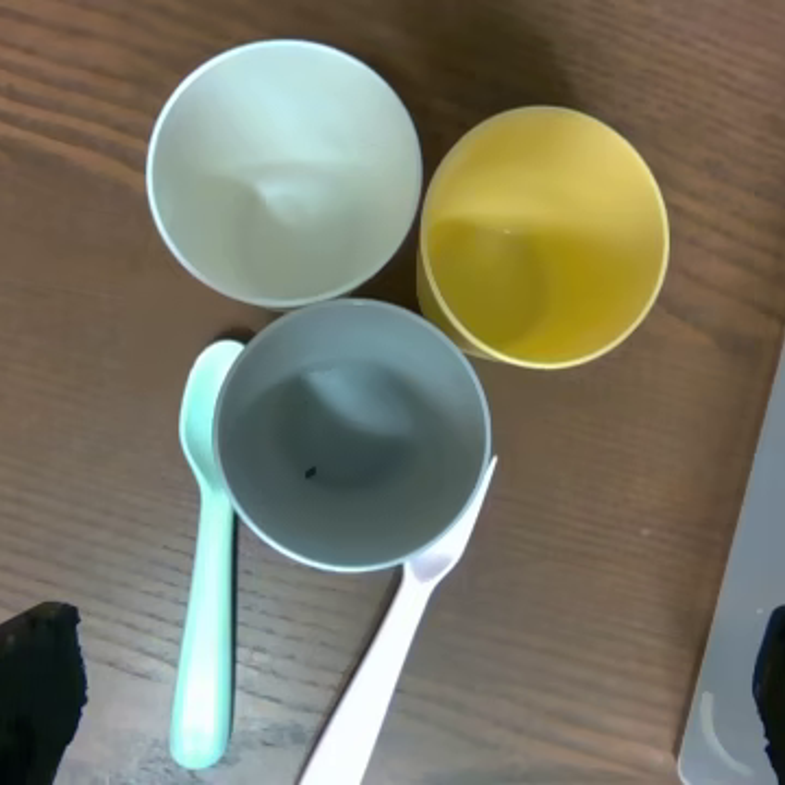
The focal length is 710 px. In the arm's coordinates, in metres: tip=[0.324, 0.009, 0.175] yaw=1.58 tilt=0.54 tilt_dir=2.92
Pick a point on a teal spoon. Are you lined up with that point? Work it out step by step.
Teal spoon: at (199, 729)
Going straight down, the gripper lands at: (349, 526)
Gap right in the image ≈ -0.052 m
Gap up in the image ≈ -0.083 m
Image right, in the arm's axes = (cos(yaw), sin(yaw)) = (cos(1.58), sin(1.58)) = (-0.009, 1.000)
Image up, in the arm's axes = (-sin(yaw), cos(yaw)) = (-1.000, -0.009)
Move = gap right × image right + gap up × image up = -0.052 × (-0.009, 1.000) + (-0.083) × (-1.000, -0.009) = (0.083, -0.051) m
Goal = tip + move = (0.324, 0.009) + (0.083, -0.051) = (0.407, -0.042) m
Length of the move = √(0.083² + (-0.051)²) = 0.097 m
Lined up (within 0.02 m)? 0.097 ≥ 0.02, so no
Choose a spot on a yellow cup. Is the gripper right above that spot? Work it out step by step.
Yellow cup: at (544, 219)
Going straight down, the gripper lands at: (349, 526)
Gap right in the image ≈ 0.075 m
Gap up in the image ≈ 0.113 m
Image right, in the arm's axes = (cos(yaw), sin(yaw)) = (cos(1.58), sin(1.58)) = (-0.009, 1.000)
Image up, in the arm's axes = (-sin(yaw), cos(yaw)) = (-1.000, -0.009)
Move = gap right × image right + gap up × image up = 0.075 × (-0.009, 1.000) + 0.113 × (-1.000, -0.009) = (-0.114, 0.074) m
Goal = tip + move = (0.324, 0.009) + (-0.114, 0.074) = (0.210, 0.083) m
Length of the move = √((-0.114)² + 0.074²) = 0.136 m
Lined up (within 0.02 m)? 0.136 ≥ 0.02, so no
